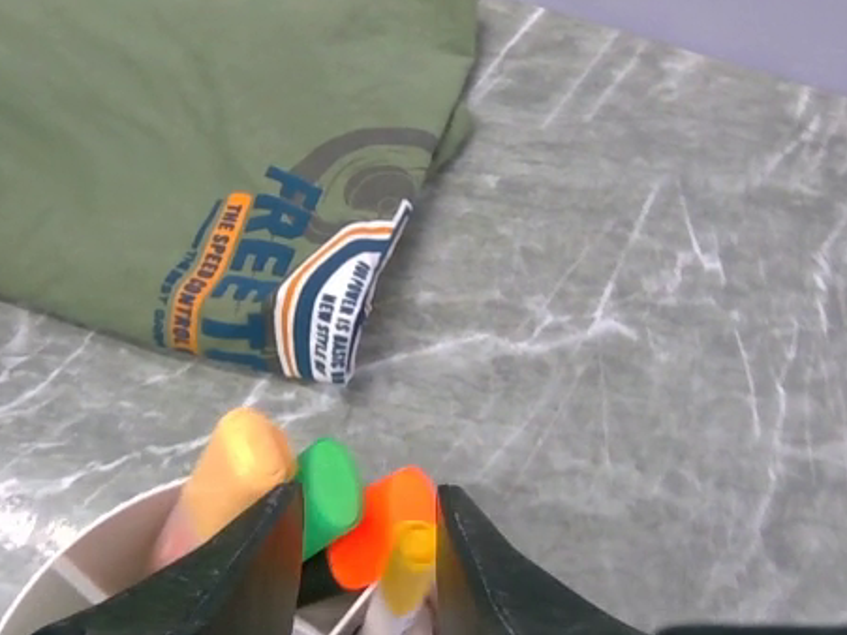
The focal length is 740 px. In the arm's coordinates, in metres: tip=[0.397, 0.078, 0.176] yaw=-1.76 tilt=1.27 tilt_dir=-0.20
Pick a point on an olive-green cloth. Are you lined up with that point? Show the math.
Olive-green cloth: pixel (175, 156)
Going straight down, the gripper lands at: (356, 613)
Error right in the image: about -0.092 m
Error up in the image: about 0.205 m
Image right, in the arm's axes = (cos(yaw), sin(yaw)) = (cos(-1.76), sin(-1.76)) = (-0.188, -0.982)
Image up, in the arm's axes = (-sin(yaw), cos(yaw)) = (0.982, -0.188)
Move = error right * image right + error up * image up = -0.092 * (-0.188, -0.982) + 0.205 * (0.982, -0.188) = (0.219, 0.052) m
New position = tip + move = (0.397, 0.078) + (0.219, 0.052) = (0.616, 0.130) m
Length of the move = sqrt(0.219^2 + 0.052^2) = 0.225 m
Lined up (within 0.02 m)? 0.225 >= 0.02, so no
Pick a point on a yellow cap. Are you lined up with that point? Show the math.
Yellow cap: pixel (246, 461)
Going straight down, the gripper lands at: (356, 613)
Error right in the image: about -0.029 m
Error up in the image: about 0.017 m
Image right, in the arm's axes = (cos(yaw), sin(yaw)) = (cos(-1.76), sin(-1.76)) = (-0.188, -0.982)
Image up, in the arm's axes = (-sin(yaw), cos(yaw)) = (0.982, -0.188)
Move = error right * image right + error up * image up = -0.029 * (-0.188, -0.982) + 0.017 * (0.982, -0.188) = (0.022, 0.025) m
New position = tip + move = (0.397, 0.078) + (0.022, 0.025) = (0.419, 0.103) m
Length of the move = sqrt(0.022^2 + 0.025^2) = 0.033 m
Lined up (within 0.02 m)? 0.033 >= 0.02, so no
